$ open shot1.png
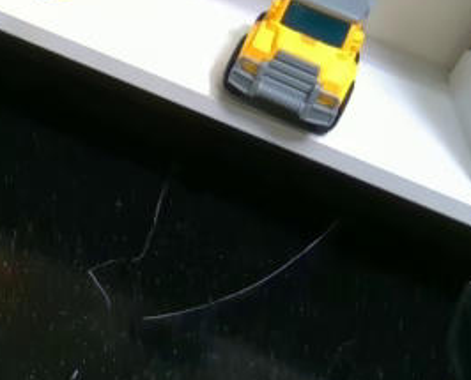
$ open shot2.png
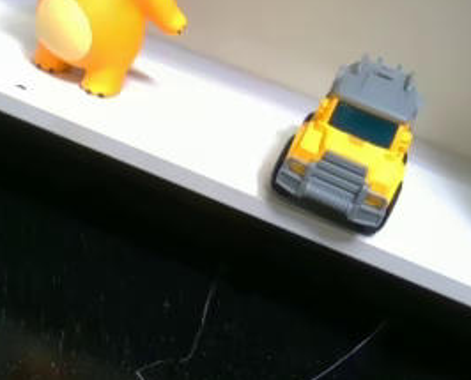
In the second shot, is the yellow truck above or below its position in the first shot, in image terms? Below.
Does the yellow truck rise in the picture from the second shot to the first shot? Yes.
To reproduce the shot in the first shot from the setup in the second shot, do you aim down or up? Down.
